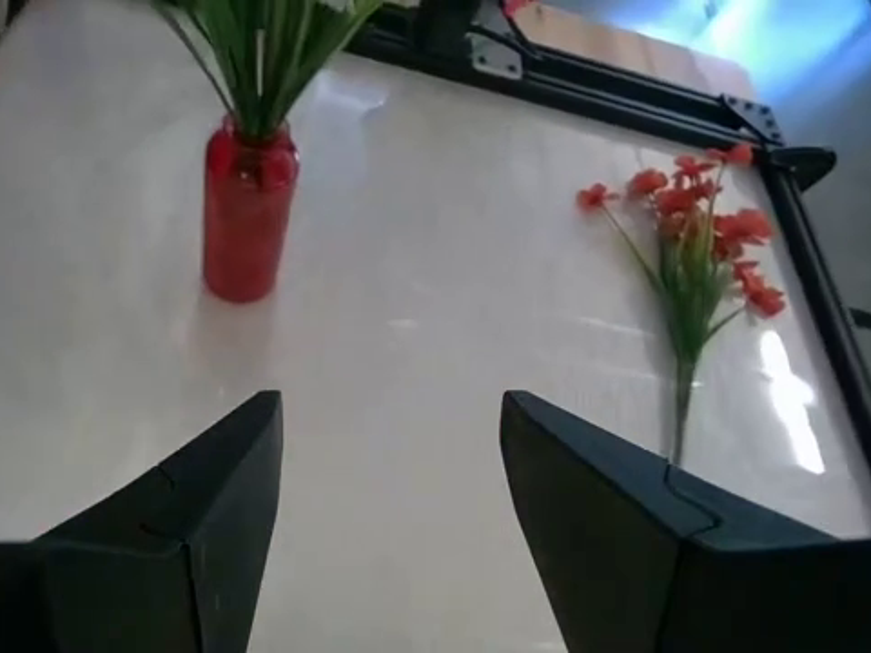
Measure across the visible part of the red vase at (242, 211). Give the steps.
True size: about 4.8 cm
Edges: (203, 204), (287, 220)
Apparent size = sqrt((287 - 203)^2 + (220 - 204)^2) = 86 px
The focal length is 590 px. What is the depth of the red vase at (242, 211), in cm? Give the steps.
Distance = focal length * true size / apparent size = 590 * 4.8 / 86 = 32.9 cm
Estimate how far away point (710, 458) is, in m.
0.420
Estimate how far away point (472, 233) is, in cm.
47.4
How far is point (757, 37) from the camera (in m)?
2.447
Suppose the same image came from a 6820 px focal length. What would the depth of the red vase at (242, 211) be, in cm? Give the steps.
Distance = focal length * true size / apparent size = 6820 * 4.8 / 86 = 380.7 cm
